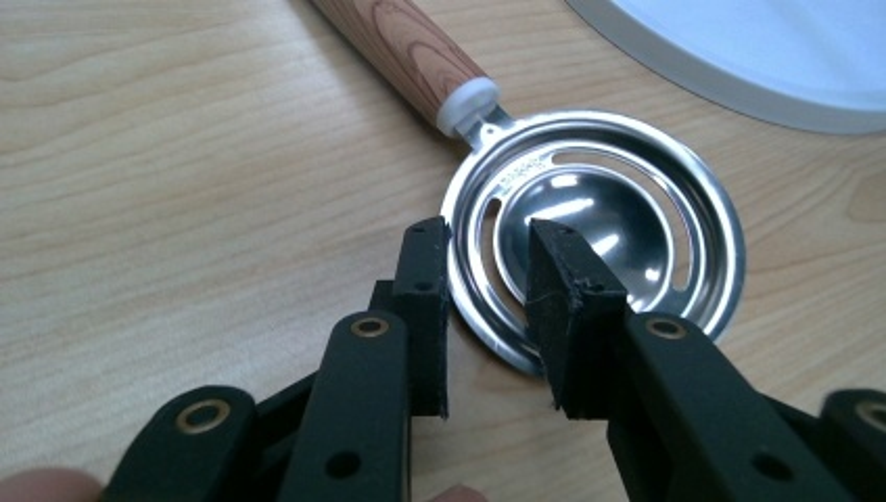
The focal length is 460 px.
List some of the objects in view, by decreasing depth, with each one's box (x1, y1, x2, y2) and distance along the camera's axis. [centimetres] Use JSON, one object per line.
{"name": "white plate", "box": [568, 0, 886, 134], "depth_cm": 17.8}
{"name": "metal egg separator", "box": [311, 0, 744, 374], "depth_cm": 12.9}

